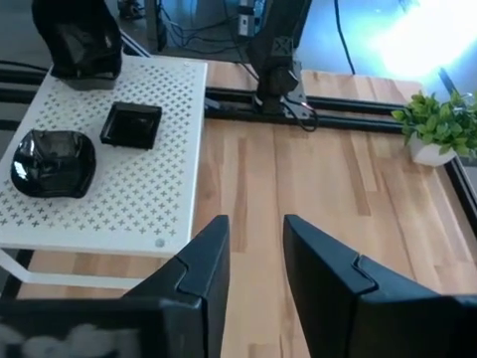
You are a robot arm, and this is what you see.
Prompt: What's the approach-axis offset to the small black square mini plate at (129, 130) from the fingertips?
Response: approximately 11.7 in

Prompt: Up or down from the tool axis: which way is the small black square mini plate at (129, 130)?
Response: down

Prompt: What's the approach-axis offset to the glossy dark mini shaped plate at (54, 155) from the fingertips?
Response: approximately 9.5 in

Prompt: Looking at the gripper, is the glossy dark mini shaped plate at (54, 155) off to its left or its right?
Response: left

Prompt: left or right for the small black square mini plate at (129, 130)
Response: left

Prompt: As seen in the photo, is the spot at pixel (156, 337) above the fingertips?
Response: no

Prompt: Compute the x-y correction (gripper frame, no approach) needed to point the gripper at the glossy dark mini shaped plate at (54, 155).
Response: left by 8.1 in / down by 1.8 in

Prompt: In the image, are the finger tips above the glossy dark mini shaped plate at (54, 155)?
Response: no

